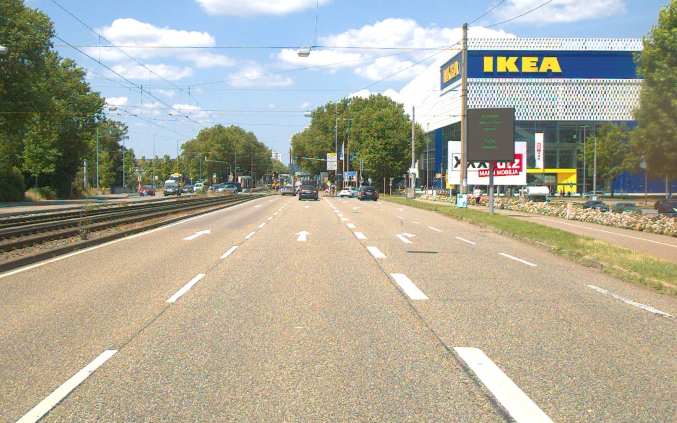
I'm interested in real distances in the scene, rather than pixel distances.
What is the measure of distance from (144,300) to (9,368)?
3.91 m

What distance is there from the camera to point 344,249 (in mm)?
18191

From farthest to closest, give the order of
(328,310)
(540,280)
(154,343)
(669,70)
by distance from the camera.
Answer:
(669,70), (540,280), (328,310), (154,343)

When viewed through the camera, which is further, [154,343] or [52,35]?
[52,35]

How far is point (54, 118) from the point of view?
66.4m

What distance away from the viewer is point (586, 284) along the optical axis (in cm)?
1239

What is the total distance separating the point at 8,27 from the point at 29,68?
3066 mm

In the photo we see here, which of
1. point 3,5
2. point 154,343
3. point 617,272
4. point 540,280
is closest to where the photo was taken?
point 154,343

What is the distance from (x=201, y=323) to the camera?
8.52 m

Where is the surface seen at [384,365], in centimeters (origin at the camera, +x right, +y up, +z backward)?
(38, -123, -657)

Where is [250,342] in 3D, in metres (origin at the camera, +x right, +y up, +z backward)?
(-0.84, -1.19, -7.47)

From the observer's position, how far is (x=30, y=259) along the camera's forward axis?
47.3ft

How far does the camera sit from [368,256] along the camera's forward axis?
16204mm

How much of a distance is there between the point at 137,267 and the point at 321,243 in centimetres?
655

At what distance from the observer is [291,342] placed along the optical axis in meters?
7.53

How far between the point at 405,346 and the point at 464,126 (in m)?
44.6

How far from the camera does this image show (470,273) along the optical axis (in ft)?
44.4

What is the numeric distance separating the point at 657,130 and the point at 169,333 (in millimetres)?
22227

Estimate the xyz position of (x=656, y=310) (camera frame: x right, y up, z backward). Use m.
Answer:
(4.04, -1.20, -9.96)

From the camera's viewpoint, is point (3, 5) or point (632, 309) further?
point (3, 5)

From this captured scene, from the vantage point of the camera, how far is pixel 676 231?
24774mm

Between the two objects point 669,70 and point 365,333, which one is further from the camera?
point 669,70

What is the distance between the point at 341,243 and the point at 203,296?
31.2 ft
